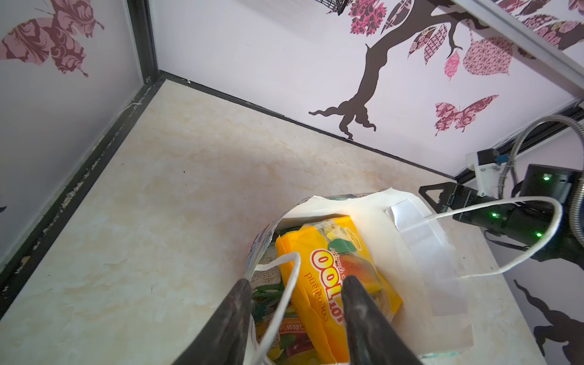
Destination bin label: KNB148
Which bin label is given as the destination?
KNB148
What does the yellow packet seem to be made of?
Flexible plastic film
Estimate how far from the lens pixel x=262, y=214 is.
17.7 inches.
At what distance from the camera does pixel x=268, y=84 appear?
23.5 inches.
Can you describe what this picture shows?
An open white bag with handles holds colourful packets on a pale surface, with dark gripper fingers in front, a robot arm at the right and walls decorated with trees and butterflies.
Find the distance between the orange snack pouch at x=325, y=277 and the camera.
8.4 inches.
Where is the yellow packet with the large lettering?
It is inside the open white bag.
